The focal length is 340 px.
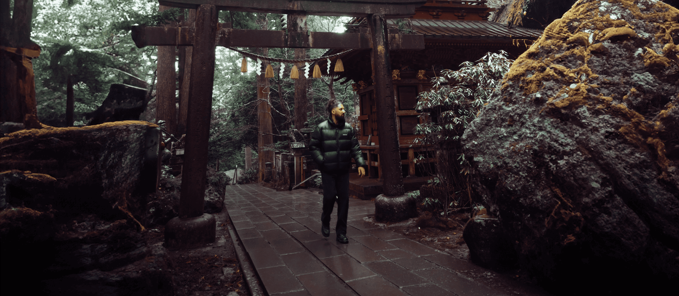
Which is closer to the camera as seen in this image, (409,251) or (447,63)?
(409,251)

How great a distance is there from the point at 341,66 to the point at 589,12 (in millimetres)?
5669

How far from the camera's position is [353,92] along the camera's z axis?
67.7ft

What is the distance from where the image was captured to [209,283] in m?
3.34

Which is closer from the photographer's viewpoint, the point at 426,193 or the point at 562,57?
the point at 562,57

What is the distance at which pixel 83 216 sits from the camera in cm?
198

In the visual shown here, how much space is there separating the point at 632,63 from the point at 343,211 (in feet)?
10.4

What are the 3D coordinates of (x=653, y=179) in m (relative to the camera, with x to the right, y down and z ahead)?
(1.96, 0.20, 2.12)

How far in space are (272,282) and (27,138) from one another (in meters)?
2.11

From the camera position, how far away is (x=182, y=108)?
9811mm

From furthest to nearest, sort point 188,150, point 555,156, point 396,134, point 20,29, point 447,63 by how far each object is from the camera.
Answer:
point 447,63 > point 396,134 > point 188,150 > point 555,156 > point 20,29

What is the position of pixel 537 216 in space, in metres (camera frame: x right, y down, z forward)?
(1.44, 0.50, 2.48)

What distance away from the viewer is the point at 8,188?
168cm

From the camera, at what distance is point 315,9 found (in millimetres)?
5626

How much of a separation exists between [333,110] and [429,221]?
7.18 feet

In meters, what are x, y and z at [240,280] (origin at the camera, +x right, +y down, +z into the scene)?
(-1.01, 1.34, 3.44)

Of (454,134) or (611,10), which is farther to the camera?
(454,134)

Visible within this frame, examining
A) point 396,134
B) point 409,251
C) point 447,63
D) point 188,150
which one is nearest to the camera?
point 409,251

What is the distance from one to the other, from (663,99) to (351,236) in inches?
136

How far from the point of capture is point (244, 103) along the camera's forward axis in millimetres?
16944

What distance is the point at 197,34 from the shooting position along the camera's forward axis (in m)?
4.78

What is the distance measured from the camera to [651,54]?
2427 millimetres

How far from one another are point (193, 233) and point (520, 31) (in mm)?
9616
